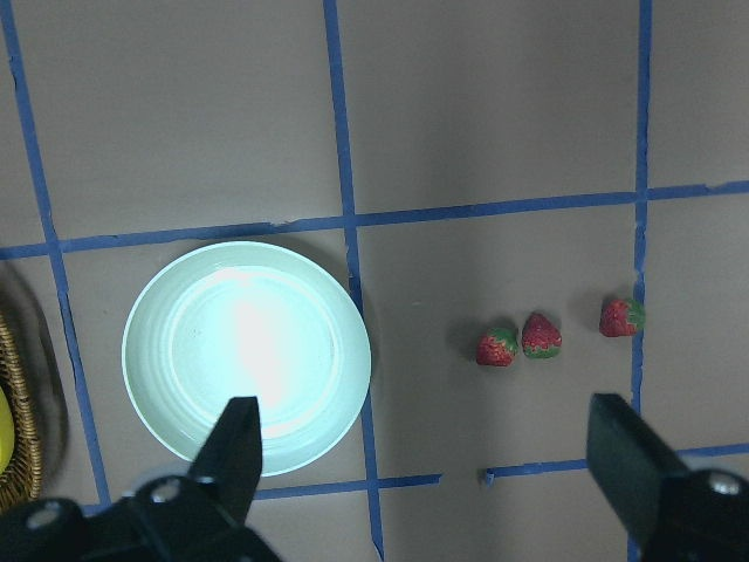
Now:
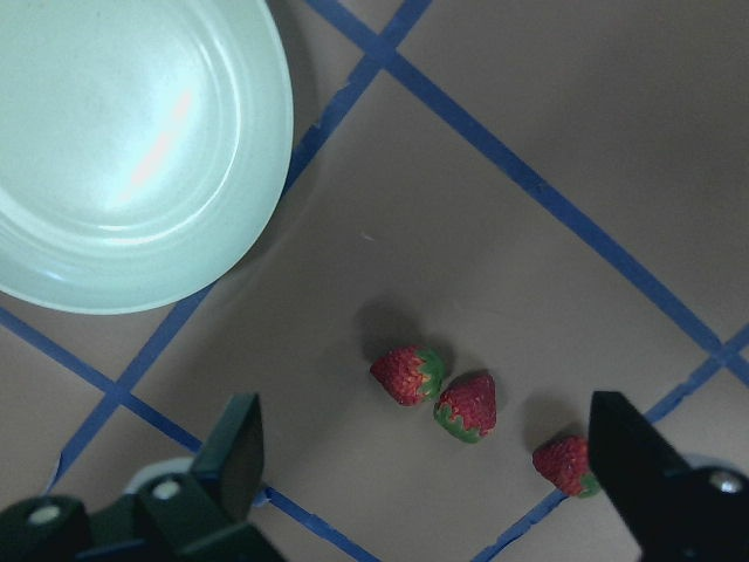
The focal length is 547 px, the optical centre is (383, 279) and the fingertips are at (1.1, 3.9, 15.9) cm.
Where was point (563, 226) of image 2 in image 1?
[500, 215]
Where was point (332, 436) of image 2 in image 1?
[492, 413]
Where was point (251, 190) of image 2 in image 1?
[348, 330]
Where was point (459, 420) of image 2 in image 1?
[538, 348]
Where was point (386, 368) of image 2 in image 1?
[482, 355]
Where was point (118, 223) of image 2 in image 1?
[305, 398]
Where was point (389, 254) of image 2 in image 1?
[434, 301]
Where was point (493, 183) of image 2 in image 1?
[449, 227]
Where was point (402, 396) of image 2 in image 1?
[501, 361]
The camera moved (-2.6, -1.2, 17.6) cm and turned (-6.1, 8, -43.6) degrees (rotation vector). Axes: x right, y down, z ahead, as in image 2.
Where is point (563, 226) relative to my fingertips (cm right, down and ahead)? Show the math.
In image 1: (500, 215)
Lens distortion: small
Corrected for the turn = (500, 215) rotated by (6.1, -8, 43.6) degrees = (462, 233)
Shift in x = 462 - 563 = -101 px
Pixels from centre = 462 - 383 = 79 px
Depth = (focal length × move right - pixels from centre × move ahead) / shift = (547 × (-2.6) - 79 × 17.6) / (-101) = (-1422.2 - 1390.4) / (-101) = -2812.6 / (-101) = 27.8 cm
Right of the camera = (x - centre x) × depth / focal length = (563 - 383) × 27.8 / 547 = 9.1 cm
Down from the camera = (y - centre y) × depth / focal length = (226 - 279) × 27.8 / 547 = -2.7 cm
From the fingertips = (right, down, depth) - fingertips = (9.1, -2.7, 27.8) - (1.1, 3.9, 15.9) = (8.0, -6.6, 11.9) cm
If I closed now, would that point be between the fingertips? no
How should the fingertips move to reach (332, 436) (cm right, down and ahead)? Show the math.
In image 1: (492, 413)
Lens distortion: small
Corrected for the turn = (492, 413) rotated by (6.1, -8, 43.6) degrees = (322, 367)
Shift in y = 367 - 436 = -69 px
Pixels from centre = 367 - 279 = 88 px
Depth = (focal length × move down - pixels from centre × move ahead) / shift = (547 × (-1.2) - 88 × 17.6) / (-69) = (-656.4 - 1548.8) / (-69) = -2205.2 / (-69) = 32.0 cm
Right of the camera = (x - centre x) × depth / focal length = (332 - 383) × 32.0 / 547 = -3.0 cm
Down from the camera = (y - centre y) × depth / focal length = (436 - 279) × 32.0 / 547 = 9.2 cm
From the fingertips = (right, down, depth) - fingertips = (-3.0, 9.2, 32.0) - (1.1, 3.9, 15.9) = (-4.1, 5.3, 16.1) cm
If I closed now, would that point be between the fingertips? no
